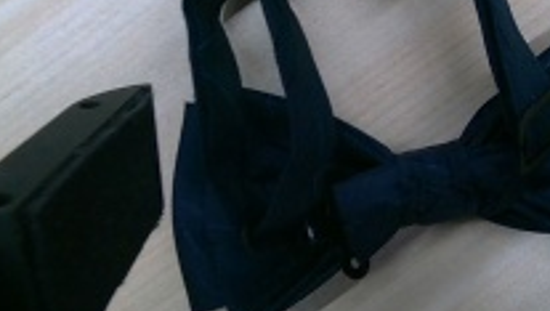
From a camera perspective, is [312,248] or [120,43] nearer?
[312,248]

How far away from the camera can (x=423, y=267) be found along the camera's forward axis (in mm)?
137

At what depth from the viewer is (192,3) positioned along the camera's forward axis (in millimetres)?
132

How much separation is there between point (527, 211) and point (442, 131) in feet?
0.089

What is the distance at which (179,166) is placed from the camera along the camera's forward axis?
0.457 feet

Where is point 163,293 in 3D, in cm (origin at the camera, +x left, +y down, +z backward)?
(2.6, 3.3, -14.9)

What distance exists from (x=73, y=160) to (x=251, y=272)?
2.38 inches

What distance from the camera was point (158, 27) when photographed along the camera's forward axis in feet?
0.476

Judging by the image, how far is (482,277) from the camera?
13.4cm

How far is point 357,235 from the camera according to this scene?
12.0 centimetres

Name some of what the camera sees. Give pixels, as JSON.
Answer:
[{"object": "dark navy bow tie", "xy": [437, 182]}]

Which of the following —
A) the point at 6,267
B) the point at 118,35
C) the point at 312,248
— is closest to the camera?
the point at 6,267

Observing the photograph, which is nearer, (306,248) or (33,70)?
(306,248)

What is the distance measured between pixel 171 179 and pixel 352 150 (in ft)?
0.156

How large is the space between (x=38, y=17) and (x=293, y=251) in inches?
3.40

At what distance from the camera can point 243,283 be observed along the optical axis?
130mm

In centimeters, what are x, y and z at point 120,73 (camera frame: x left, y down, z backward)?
(3.7, -2.0, -14.7)

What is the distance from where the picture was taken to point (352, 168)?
0.127 meters
